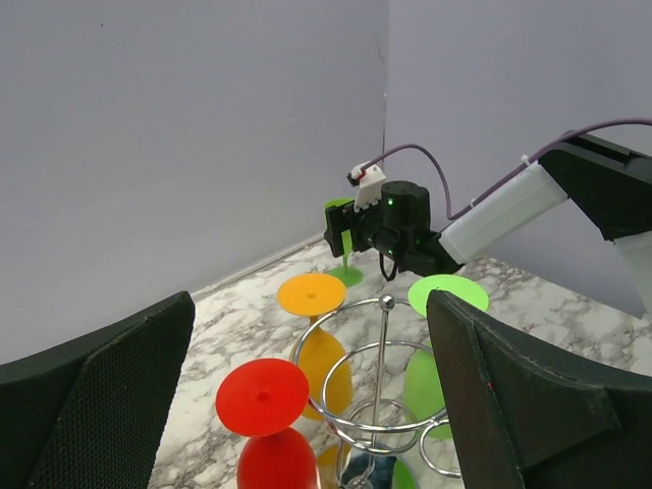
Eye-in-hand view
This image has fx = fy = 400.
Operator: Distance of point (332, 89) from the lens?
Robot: That's 89.3 centimetres.
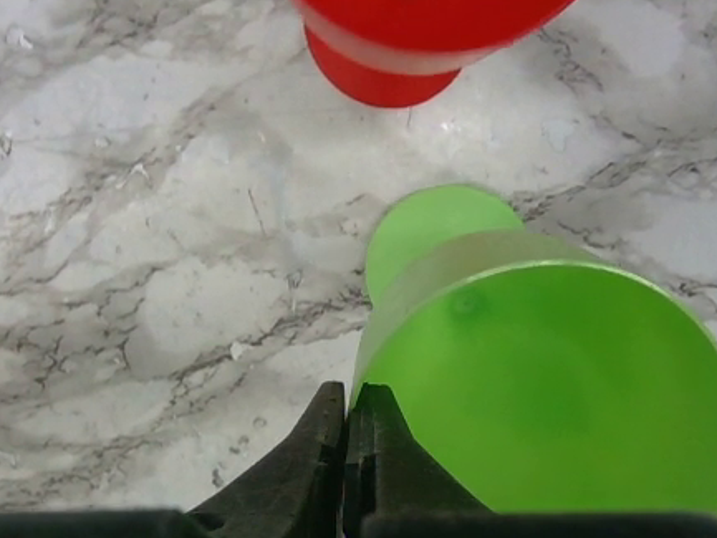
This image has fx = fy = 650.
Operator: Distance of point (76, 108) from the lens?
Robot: That's 28.8 centimetres.
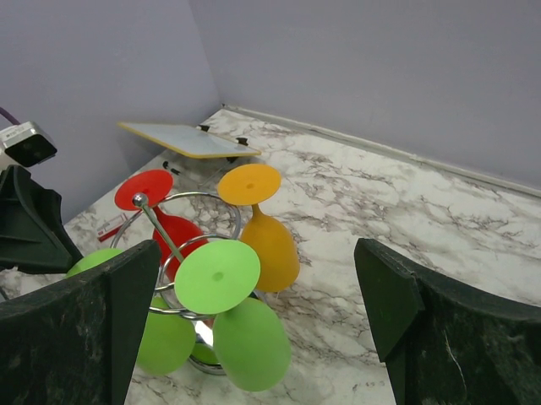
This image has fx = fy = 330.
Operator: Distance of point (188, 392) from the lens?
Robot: That's 46.6 centimetres.
